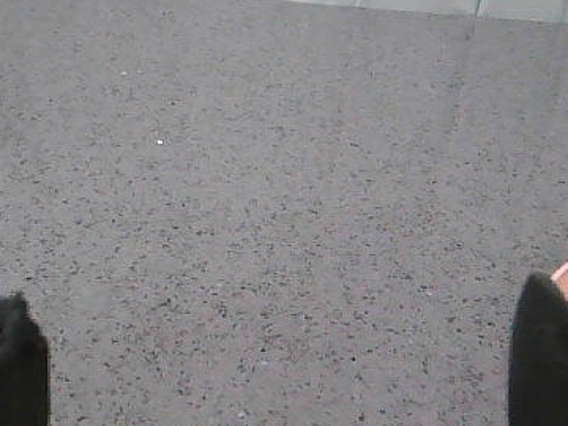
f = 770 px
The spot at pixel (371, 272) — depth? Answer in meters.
It's roughly 0.404 m from the lens.
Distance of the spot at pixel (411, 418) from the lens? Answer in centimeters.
About 32.8 cm.
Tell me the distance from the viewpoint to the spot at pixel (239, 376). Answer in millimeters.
Approximately 340 mm.
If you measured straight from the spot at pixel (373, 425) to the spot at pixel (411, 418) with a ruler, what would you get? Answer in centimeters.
Looks like 1.7 cm.
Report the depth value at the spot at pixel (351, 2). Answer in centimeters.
Roughly 72.7 cm.
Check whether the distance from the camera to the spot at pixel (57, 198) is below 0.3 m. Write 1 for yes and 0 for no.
0
